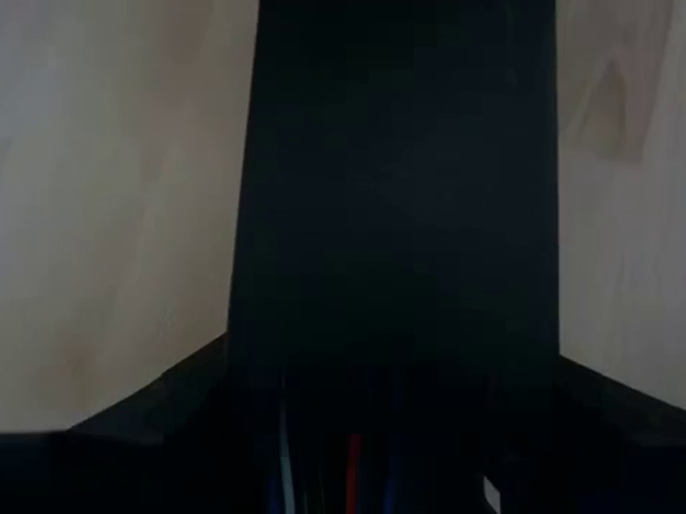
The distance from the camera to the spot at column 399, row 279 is 8.0 cm.
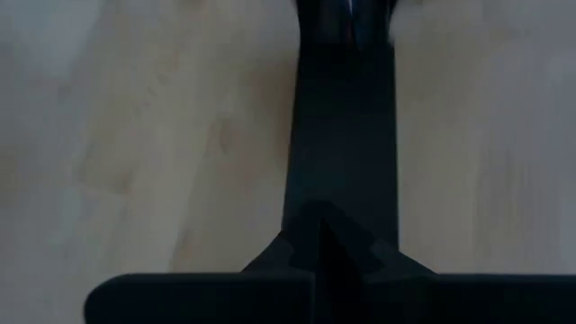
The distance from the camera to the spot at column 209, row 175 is 20.3 cm.
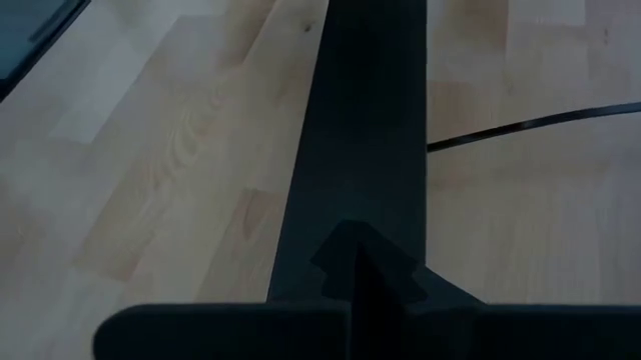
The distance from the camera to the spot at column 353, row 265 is 7.6 cm.
